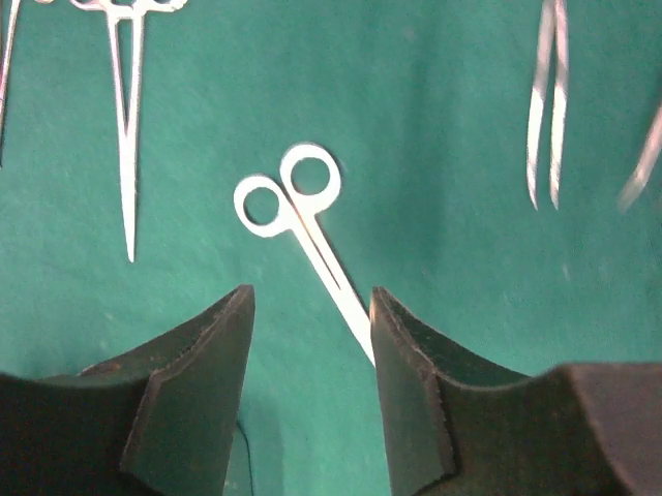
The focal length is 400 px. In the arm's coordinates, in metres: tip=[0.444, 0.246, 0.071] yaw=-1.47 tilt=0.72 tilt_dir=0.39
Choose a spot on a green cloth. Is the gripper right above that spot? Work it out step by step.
Green cloth: at (412, 88)
Where the gripper would land: (339, 268)
Error right in the image: about 0.031 m
Error up in the image: about 0.080 m
Image right, in the arm's axes = (cos(yaw), sin(yaw)) = (cos(-1.47), sin(-1.47)) = (0.101, -0.995)
Image up, in the arm's axes = (-sin(yaw), cos(yaw)) = (0.995, 0.101)
Move = error right * image right + error up * image up = 0.031 * (0.101, -0.995) + 0.080 * (0.995, 0.101) = (0.083, -0.023) m
Target = tip + move = (0.444, 0.246) + (0.083, -0.023) = (0.527, 0.223) m
Length of the move = sqrt(0.083^2 + (-0.023)^2) = 0.086 m
Lined up (within 0.02 m)? 0.086 >= 0.02, so no
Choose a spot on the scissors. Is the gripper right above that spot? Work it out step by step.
Scissors: at (297, 207)
Where the gripper would land: (339, 268)
Error right in the image: about -0.021 m
Error up in the image: about 0.029 m
Image right, in the arm's axes = (cos(yaw), sin(yaw)) = (cos(-1.47), sin(-1.47)) = (0.101, -0.995)
Image up, in the arm's axes = (-sin(yaw), cos(yaw)) = (0.995, 0.101)
Move = error right * image right + error up * image up = -0.021 * (0.101, -0.995) + 0.029 * (0.995, 0.101) = (0.027, 0.024) m
Target = tip + move = (0.444, 0.246) + (0.027, 0.024) = (0.471, 0.270) m
Length of the move = sqrt(0.027^2 + 0.024^2) = 0.036 m
Lined up (within 0.02 m)? 0.036 >= 0.02, so no
